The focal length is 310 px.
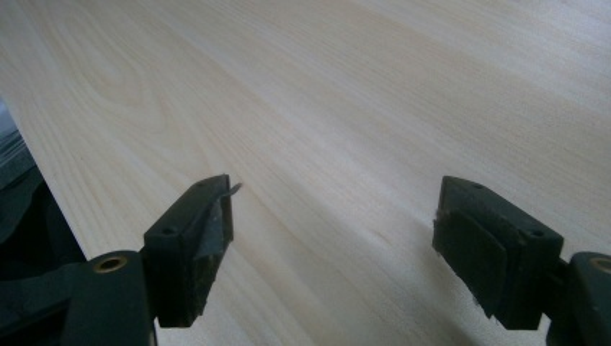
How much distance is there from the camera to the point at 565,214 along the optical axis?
0.115 metres

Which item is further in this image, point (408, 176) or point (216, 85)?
point (216, 85)

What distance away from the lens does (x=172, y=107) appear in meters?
0.176

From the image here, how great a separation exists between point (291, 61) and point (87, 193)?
12.9 centimetres

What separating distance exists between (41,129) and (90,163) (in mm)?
53

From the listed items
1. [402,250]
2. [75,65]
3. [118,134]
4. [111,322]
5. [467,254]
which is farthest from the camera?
[75,65]

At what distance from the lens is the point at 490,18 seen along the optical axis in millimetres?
159

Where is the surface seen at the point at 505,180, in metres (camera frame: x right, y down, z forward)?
(0.080, 0.003, 0.124)

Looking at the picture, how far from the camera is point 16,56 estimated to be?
22.8 cm

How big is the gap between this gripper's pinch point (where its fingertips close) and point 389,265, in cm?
3.8

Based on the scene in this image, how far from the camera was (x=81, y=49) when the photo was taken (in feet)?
0.709

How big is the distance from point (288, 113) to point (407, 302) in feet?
0.328

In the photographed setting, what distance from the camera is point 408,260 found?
4.68 inches

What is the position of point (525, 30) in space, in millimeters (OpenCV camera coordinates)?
(108, -69, 152)

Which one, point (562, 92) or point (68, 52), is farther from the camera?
point (68, 52)

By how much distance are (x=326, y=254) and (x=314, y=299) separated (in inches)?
0.68

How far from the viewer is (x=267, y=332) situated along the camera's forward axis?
0.118 metres

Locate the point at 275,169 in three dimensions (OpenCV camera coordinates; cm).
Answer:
(-1.3, -0.2, 14.6)

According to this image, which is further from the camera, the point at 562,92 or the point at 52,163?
the point at 52,163

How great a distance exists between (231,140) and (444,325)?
12.1cm

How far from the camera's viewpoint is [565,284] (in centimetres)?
6.2

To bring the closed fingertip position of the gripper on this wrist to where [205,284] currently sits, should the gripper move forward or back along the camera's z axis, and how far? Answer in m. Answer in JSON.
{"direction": "back", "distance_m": 0.036}

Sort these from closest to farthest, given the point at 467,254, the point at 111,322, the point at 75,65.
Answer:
1. the point at 111,322
2. the point at 467,254
3. the point at 75,65

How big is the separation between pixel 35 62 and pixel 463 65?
27.7 cm

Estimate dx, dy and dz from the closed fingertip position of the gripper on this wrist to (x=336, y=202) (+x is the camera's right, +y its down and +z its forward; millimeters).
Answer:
(5, 6, 21)

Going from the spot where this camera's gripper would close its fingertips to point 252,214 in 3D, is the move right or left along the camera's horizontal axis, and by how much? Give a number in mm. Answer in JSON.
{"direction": "left", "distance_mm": 32}

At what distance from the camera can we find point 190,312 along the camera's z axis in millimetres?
69
